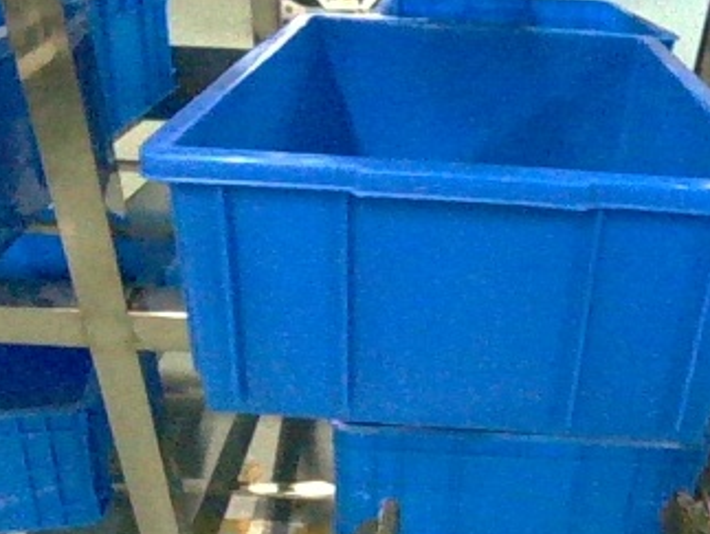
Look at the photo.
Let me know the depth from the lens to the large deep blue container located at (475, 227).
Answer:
18.6 inches
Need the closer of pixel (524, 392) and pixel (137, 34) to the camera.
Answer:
pixel (524, 392)
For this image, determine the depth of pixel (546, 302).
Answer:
19.2 inches
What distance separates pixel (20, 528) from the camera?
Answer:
40.4 inches
